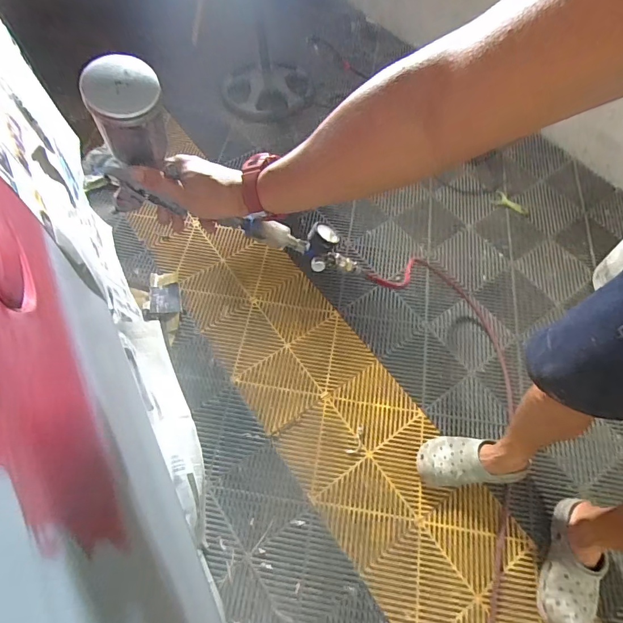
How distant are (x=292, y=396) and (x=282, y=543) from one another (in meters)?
0.377

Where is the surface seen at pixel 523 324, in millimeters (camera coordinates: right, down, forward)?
(680, 43, 1312)

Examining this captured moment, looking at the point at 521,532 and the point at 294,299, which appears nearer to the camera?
the point at 521,532

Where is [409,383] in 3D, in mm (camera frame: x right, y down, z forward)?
(295, 215, 1227)

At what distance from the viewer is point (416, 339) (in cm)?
129.3

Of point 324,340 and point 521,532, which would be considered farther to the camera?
point 324,340

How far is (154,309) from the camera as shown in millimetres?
1301

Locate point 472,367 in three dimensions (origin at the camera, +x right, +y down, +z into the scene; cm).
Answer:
(49.0, 17.0, 124.3)

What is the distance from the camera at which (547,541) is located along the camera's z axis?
1012 millimetres

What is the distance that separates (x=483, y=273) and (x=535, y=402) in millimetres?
691

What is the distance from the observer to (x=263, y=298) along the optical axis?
1368mm

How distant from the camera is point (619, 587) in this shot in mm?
974

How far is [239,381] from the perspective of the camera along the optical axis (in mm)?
1224

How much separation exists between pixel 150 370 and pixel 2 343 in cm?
66.9

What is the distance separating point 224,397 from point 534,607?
92.4 cm

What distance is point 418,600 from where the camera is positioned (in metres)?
0.969

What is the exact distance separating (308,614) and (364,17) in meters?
2.391

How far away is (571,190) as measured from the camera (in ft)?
4.999

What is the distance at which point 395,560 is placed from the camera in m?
1.009

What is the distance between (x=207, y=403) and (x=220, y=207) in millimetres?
825

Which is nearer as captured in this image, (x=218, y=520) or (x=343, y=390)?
(x=218, y=520)
